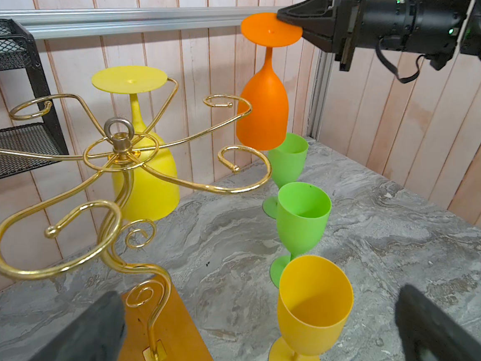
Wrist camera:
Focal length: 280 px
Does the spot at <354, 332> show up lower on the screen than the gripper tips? Yes.
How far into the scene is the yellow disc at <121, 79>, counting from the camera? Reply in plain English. The camera is 27.9 centimeters from the yellow disc at <121, 79>.
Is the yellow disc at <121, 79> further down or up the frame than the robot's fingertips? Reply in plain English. In the frame, the yellow disc at <121, 79> appears further up.
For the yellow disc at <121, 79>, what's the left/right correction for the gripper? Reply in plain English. Around 13.8 centimeters left.
